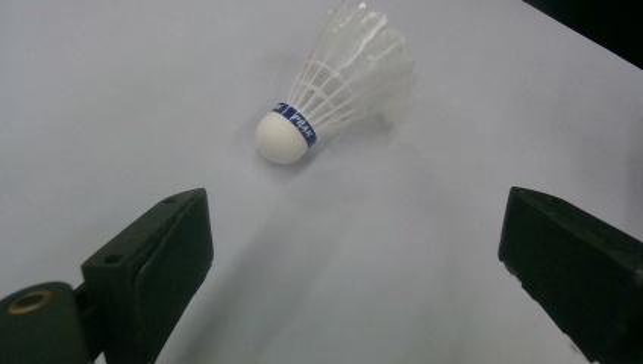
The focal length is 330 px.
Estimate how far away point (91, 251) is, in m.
0.126
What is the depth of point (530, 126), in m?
0.234
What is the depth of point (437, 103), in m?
0.221
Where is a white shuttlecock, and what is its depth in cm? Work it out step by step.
Pixel: (355, 73)
Edge pixels: (301, 157), (388, 26)
Apparent size = √((388 - 301)² + (157 - 26)²) = 157 px
Physical size ≈ 7.3 cm
Distance from the camera = focal length · physical size / apparent size = 330 · 7.3 / 157 = 15.3 cm
